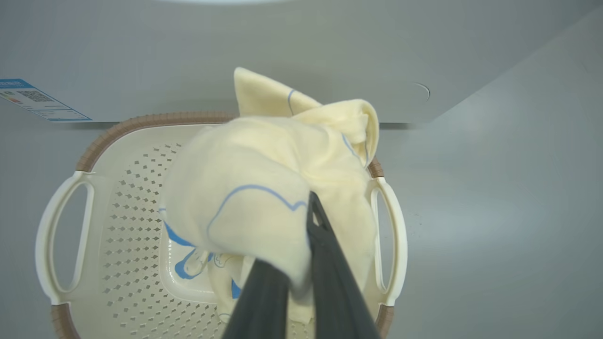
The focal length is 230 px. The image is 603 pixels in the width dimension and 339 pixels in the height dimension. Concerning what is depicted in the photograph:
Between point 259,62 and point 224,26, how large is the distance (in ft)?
0.172

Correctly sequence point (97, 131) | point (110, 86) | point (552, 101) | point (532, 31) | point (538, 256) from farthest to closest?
point (552, 101)
point (538, 256)
point (97, 131)
point (110, 86)
point (532, 31)

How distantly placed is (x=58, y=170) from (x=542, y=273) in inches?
34.59

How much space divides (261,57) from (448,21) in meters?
0.175

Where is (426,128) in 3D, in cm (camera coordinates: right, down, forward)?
(24.7, -10.1, 45.1)

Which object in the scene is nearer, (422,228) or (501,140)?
(422,228)

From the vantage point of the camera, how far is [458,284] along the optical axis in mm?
395

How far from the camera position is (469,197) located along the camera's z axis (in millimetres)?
435

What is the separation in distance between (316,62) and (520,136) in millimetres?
531

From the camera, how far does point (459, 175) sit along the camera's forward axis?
44.2 centimetres

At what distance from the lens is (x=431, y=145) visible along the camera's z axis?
0.445 metres

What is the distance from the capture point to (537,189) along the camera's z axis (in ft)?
1.529

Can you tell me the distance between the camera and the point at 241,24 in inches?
7.64

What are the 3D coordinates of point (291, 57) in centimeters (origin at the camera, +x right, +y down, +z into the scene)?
(-1.0, -12.6, 23.4)

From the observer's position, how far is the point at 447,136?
0.457 metres

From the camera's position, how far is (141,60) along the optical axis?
23.1cm

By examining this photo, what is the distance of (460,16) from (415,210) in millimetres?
303

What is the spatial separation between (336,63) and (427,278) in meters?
0.374

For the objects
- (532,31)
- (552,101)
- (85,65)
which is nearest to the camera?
(532,31)

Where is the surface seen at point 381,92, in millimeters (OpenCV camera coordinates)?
(106, -116, 302)

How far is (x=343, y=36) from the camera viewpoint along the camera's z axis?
21.0cm

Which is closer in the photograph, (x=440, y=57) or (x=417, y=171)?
(x=440, y=57)

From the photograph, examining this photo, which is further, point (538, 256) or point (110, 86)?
point (538, 256)
